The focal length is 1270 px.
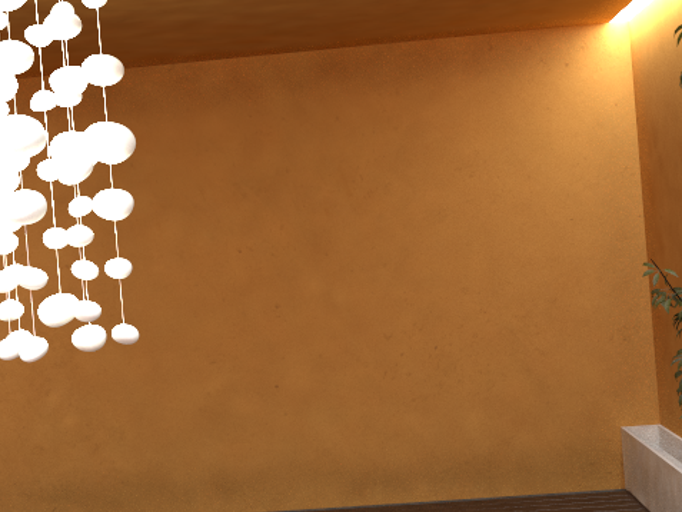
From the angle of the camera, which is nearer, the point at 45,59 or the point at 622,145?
the point at 45,59

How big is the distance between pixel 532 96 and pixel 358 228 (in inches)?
55.4

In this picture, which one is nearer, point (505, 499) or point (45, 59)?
point (45, 59)

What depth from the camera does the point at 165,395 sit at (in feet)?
27.5

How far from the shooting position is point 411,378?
27.3 feet

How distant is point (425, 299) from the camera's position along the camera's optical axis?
8.32 m

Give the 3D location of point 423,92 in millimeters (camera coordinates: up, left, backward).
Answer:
(1064, -536, -8298)

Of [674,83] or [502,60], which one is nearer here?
[674,83]

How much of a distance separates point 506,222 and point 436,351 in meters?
0.95

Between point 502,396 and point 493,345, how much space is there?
339 millimetres

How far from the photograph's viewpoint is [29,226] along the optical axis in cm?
837

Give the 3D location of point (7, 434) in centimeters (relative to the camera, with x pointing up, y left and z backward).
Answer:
(-120, 224, -839)

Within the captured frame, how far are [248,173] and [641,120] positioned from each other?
8.30 ft

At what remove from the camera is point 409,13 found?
7.24m

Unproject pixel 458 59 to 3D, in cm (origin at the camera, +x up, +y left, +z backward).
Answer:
(127, -76, -829)

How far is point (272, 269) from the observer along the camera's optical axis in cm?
834

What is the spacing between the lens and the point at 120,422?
8.38 meters

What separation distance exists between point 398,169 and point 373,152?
7.6 inches

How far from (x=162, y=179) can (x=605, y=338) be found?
3067 millimetres

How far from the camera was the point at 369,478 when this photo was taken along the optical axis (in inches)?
328

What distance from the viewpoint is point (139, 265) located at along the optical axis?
8354 mm
